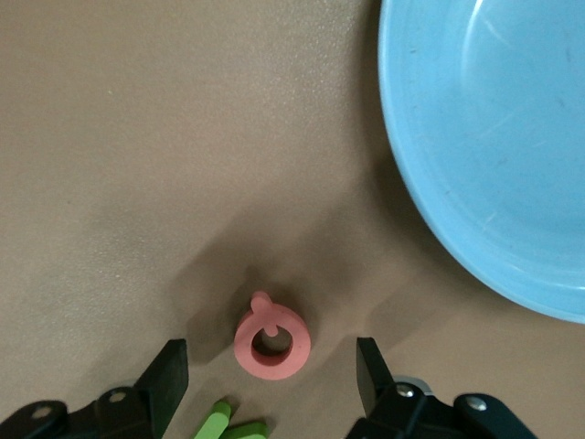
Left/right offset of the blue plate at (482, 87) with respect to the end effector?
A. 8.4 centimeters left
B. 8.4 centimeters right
B. 8.4 centimeters right
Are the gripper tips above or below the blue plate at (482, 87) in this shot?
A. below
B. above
A. below
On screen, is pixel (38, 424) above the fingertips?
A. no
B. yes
A. no
